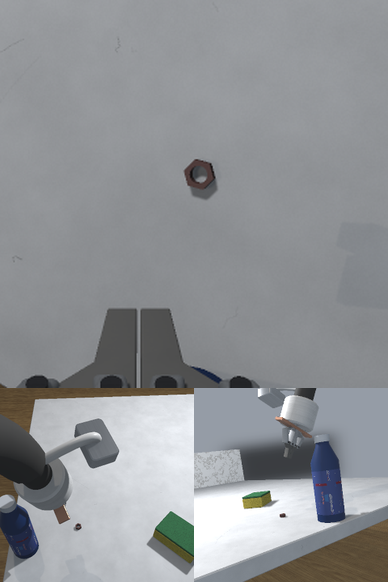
At what distance from the camera does point (291, 275) appear in cm? 27.4 centimeters
Could you estimate how far point (78, 88) is from the camera in cm? 28.4 centimeters
For this image, determine the depth of point (9, 187). (Unit: cm) 29.7 centimeters
Taking 10 centimeters as the threshold, is point (155, 281) beyond it from the camera? yes
How far does the camera sit from the nut at (193, 181) in cm? 27.2 centimeters
